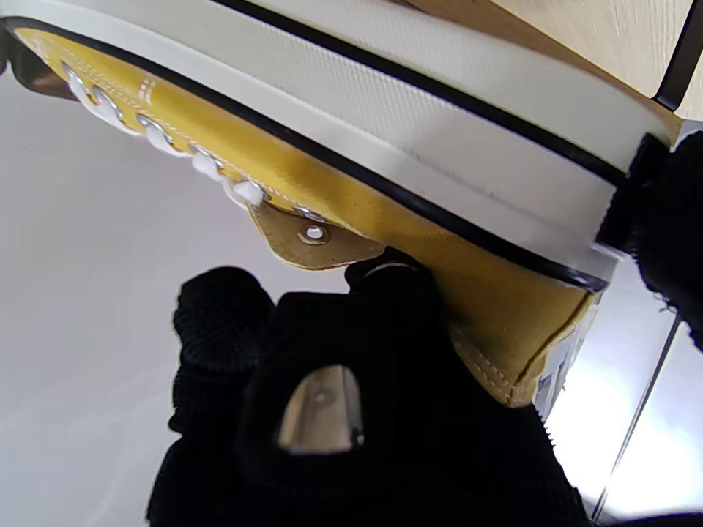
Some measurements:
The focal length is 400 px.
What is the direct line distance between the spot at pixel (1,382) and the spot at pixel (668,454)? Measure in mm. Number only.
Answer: 3033
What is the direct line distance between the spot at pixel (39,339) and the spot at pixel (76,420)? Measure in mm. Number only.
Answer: 71
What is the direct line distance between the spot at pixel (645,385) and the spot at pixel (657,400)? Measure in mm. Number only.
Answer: 107
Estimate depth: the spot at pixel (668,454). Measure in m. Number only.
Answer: 2.216
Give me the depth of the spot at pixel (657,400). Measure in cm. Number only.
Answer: 222.3
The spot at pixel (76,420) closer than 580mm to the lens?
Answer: Yes.
